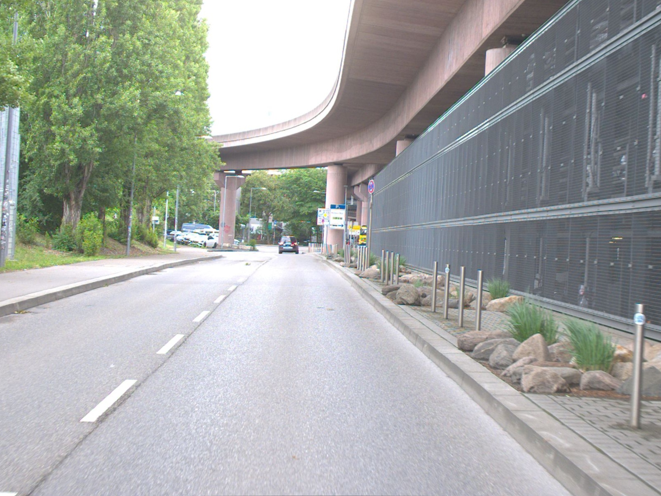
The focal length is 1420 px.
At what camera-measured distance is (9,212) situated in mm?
48274

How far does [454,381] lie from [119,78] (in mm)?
48384

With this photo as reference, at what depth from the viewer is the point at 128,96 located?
202 feet

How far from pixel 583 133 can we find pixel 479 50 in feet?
83.4

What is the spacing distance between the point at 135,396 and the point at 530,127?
21491 mm

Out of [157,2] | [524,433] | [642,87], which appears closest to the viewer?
[524,433]

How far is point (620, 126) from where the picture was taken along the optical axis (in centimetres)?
2329

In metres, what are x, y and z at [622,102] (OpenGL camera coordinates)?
(4.79, 2.36, -23.30)

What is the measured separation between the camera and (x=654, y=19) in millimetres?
21138

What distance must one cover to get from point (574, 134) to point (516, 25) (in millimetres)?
15162

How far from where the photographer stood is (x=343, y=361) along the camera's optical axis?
1704cm

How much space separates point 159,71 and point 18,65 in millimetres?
30702

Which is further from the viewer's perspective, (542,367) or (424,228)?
(424,228)

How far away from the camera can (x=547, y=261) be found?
29942 millimetres

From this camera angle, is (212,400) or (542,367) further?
(542,367)

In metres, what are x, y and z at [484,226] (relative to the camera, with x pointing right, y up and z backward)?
(4.49, 0.62, -41.49)

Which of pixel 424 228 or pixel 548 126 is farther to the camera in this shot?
pixel 424 228

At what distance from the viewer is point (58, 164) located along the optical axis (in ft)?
210

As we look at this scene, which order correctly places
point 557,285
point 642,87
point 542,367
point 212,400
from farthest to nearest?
point 557,285
point 642,87
point 542,367
point 212,400

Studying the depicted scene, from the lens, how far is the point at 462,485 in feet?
29.1

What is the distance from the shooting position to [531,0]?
126 ft

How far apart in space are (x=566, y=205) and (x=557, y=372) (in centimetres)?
1516

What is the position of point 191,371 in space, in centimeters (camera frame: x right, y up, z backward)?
(-152, -134, -1545)
